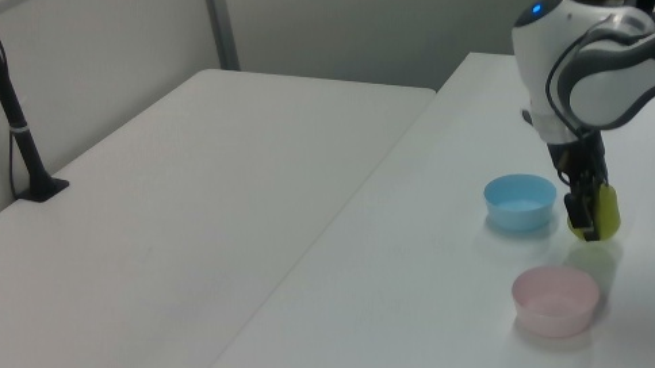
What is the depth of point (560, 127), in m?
1.099
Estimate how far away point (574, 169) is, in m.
1.144
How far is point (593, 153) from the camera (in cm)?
113.2
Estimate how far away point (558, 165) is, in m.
1.157
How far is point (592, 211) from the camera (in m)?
1.178
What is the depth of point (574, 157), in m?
1.132
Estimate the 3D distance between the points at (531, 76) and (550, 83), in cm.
2.6
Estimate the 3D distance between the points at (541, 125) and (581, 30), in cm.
14.0
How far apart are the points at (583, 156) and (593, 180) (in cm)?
5.3
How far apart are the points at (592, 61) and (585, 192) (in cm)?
25.2
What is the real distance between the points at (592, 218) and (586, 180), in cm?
5.7
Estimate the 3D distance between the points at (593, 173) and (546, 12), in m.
0.262
